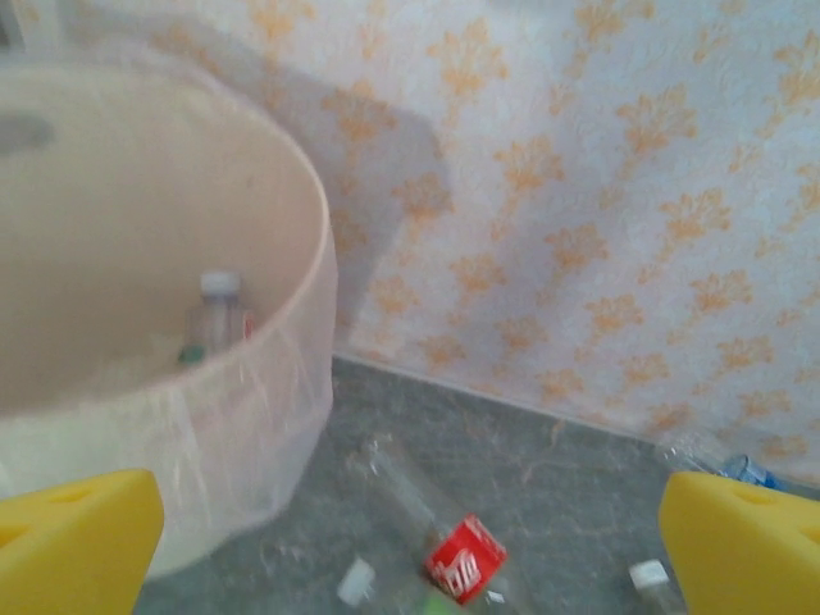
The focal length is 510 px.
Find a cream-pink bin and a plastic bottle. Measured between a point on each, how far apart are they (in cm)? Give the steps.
Cream-pink bin: at (146, 180), depth ≈ 37.6 cm
Plastic bottle: at (470, 566), depth ≈ 40.8 cm
Gap across the image ≈ 39.4 cm
Depth gap = 40.8 - 37.6 = 3.2 cm
Straight-line distance = sqrt(gap across the image^2 + depth gap^2) = sqrt(39.4^2 + 3.2^2) = 39.5 cm
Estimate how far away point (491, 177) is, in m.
0.42
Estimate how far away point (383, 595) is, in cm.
38.9
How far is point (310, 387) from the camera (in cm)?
24.7
